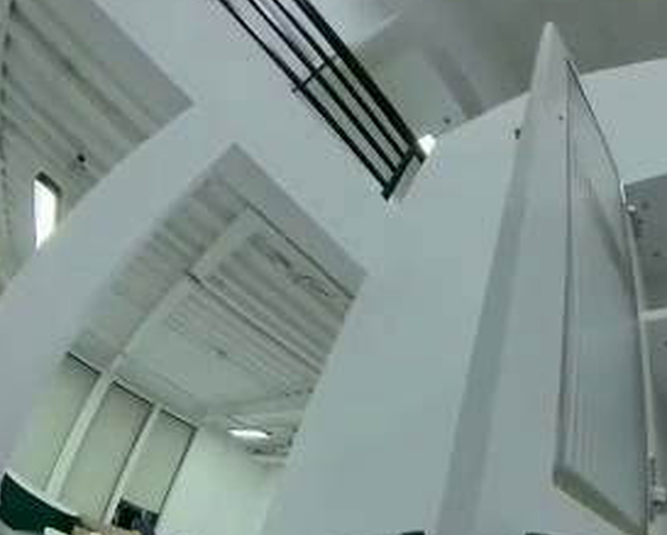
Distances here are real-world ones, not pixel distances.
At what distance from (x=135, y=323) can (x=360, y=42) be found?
344.1cm

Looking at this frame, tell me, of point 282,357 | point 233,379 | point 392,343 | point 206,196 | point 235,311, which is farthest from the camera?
point 233,379

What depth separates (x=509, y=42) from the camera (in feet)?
12.870

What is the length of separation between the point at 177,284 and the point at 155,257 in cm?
24.7

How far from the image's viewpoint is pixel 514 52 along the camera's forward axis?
397.1 cm

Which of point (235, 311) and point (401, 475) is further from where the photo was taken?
point (235, 311)

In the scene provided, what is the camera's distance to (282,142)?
1.675 m

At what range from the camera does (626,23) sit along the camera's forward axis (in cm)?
303.9

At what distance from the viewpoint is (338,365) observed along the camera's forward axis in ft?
4.455

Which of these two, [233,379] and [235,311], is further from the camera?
[233,379]

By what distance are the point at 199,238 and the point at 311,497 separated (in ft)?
6.029

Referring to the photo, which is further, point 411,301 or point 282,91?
point 282,91

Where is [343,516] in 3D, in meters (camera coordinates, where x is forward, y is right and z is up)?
(0.819, -0.012, -0.619)

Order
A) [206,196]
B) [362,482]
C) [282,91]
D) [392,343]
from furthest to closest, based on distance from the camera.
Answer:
[206,196]
[282,91]
[392,343]
[362,482]

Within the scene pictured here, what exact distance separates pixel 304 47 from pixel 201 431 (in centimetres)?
588.5

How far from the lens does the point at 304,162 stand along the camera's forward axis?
1.726m

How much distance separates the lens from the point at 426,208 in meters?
1.781

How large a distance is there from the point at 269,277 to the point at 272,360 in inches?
49.49

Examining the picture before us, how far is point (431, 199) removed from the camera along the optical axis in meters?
1.830

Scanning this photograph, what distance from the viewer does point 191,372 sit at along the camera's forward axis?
4630mm

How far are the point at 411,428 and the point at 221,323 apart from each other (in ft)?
8.830

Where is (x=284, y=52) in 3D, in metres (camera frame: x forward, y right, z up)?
(2.248, -0.347, 1.283)

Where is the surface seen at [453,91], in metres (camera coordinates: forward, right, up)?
(3.572, 1.092, 1.826)
